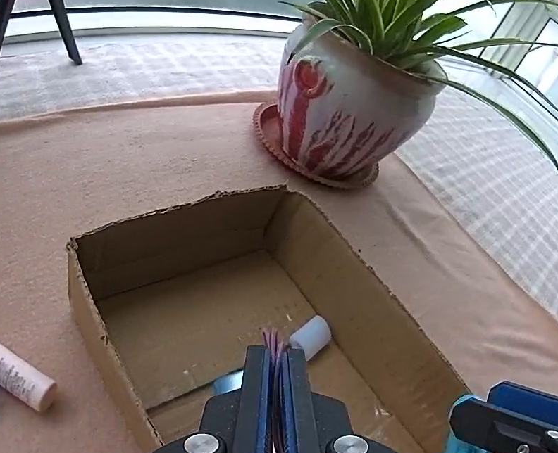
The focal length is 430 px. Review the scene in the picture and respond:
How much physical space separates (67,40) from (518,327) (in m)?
0.585

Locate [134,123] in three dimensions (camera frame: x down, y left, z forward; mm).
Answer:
(-101, 139, 398)

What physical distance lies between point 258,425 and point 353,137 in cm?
33.5

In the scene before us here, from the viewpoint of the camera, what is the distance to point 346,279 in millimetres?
294

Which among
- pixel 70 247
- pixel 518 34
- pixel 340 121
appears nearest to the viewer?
pixel 70 247

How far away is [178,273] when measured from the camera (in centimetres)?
28.9

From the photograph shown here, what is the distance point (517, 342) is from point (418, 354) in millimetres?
208

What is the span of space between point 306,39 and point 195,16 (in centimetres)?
33.5

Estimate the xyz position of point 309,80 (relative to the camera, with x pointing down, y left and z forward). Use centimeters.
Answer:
(-12.8, -2.7, 36.5)

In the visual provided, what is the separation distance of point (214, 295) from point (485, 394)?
0.247m

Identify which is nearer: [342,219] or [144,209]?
[144,209]

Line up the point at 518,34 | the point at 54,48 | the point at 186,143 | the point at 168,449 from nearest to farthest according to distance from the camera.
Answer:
the point at 168,449 → the point at 186,143 → the point at 54,48 → the point at 518,34

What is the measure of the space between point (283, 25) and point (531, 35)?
1.096m

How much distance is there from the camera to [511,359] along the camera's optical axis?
37.0 cm

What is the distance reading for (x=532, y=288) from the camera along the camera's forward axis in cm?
48.9

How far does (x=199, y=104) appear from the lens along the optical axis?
0.464 metres

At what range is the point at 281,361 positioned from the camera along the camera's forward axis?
0.372 feet

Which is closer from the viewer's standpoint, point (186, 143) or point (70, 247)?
point (70, 247)

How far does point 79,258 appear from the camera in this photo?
0.725 ft

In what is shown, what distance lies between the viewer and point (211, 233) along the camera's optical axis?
288 mm

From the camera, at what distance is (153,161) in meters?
0.372

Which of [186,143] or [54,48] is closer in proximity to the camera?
[186,143]

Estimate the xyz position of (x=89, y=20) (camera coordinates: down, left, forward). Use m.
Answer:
(-0.281, 0.253, 0.500)
